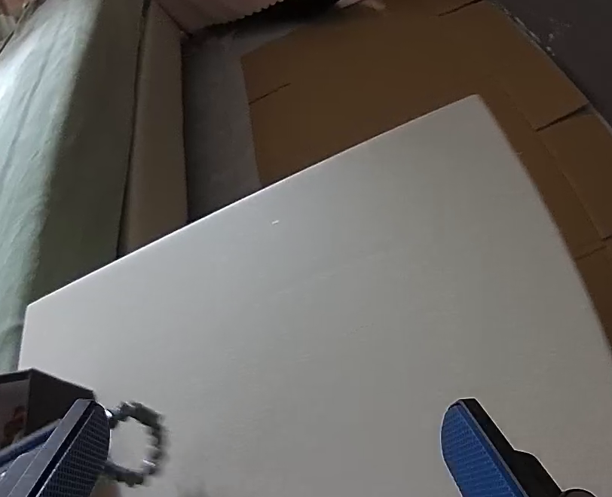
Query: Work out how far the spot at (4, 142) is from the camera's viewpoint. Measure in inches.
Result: 26.9 inches
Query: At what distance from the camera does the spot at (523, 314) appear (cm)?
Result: 20.5 centimeters
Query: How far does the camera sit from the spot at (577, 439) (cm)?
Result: 16.6 centimeters
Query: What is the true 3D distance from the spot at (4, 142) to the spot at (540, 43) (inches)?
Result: 41.7 inches
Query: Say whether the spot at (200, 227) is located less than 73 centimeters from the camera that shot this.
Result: yes
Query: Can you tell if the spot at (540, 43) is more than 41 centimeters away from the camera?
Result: yes
